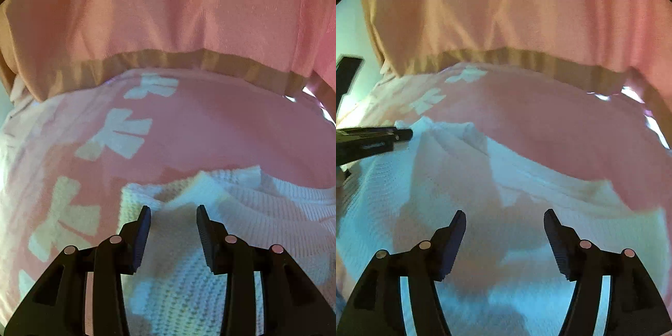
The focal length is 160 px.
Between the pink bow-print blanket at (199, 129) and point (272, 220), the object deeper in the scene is the pink bow-print blanket at (199, 129).
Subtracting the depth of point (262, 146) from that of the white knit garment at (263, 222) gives -6.5 cm.
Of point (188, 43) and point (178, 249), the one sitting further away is point (188, 43).
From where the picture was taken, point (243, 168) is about 17.9 cm away.
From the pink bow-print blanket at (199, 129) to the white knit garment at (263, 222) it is 14.8 cm.
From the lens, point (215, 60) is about 26.2 cm away.
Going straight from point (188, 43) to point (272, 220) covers 31.6 cm.
